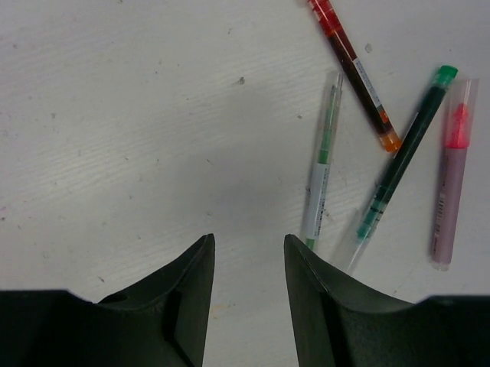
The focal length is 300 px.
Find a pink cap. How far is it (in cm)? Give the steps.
Pixel: (463, 91)
Edge pixels: (457, 147), (464, 79)
Apparent size = √((464 − 457)² + (147 − 79)²) = 68 px
Actual size ≈ 4.0 cm
Depth = focal length × actual size / apparent size = 300 × 4.0 / 68 = 17.6 cm
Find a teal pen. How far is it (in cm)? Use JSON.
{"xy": [318, 181], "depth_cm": 18.9}
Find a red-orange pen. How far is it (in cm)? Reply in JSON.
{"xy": [375, 106], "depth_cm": 17.1}
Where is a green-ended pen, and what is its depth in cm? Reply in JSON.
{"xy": [351, 248], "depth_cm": 20.0}
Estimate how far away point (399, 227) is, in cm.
19.7
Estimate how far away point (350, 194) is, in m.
0.191
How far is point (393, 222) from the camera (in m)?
0.196
